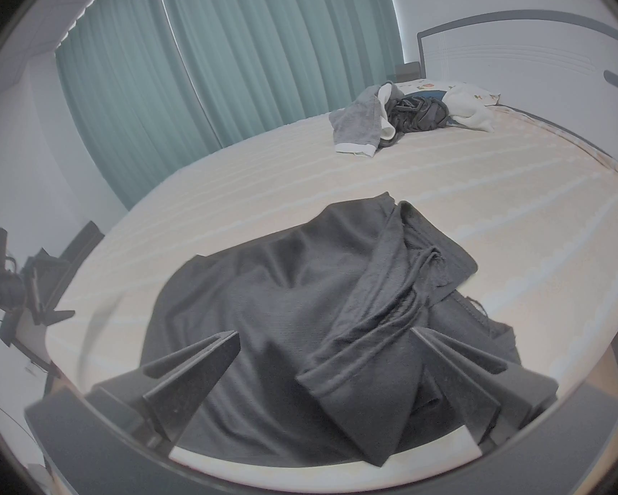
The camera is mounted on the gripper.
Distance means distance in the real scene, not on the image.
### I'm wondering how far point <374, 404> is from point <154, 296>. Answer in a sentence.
As the crow flies, point <154, 296> to point <374, 404> is 311 millimetres.

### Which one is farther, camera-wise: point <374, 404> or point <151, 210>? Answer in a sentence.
In this photo, of point <374, 404> and point <151, 210>, the more distant one is point <151, 210>.

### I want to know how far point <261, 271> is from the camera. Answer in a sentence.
Along the camera's viewing axis, point <261, 271> is 183 millimetres out.

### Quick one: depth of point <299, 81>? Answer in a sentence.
From where the picture was taken, point <299, 81> is about 1150 millimetres away.

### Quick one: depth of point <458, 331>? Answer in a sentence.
From where the picture was taken, point <458, 331> is about 94 millimetres away.

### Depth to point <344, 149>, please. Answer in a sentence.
From the lens, point <344, 149> is about 387 millimetres away.

